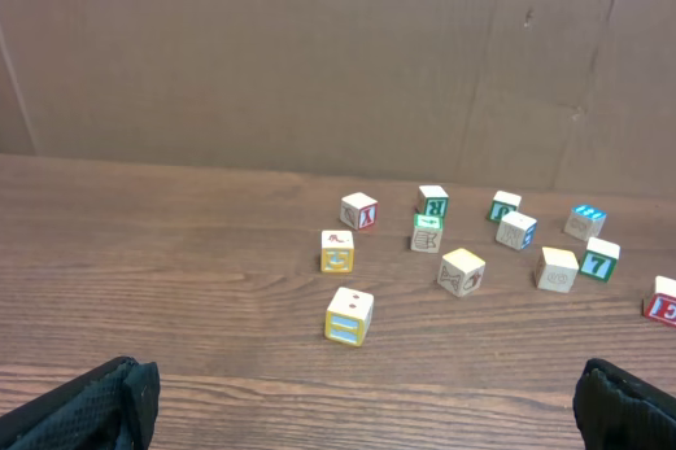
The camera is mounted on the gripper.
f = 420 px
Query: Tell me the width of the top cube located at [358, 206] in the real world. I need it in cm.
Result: Around 4.2cm, I'd say.
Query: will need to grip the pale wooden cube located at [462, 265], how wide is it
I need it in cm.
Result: Something like 3.9cm.
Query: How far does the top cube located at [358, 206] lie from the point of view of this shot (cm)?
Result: It's roughly 47.4cm from the lens.
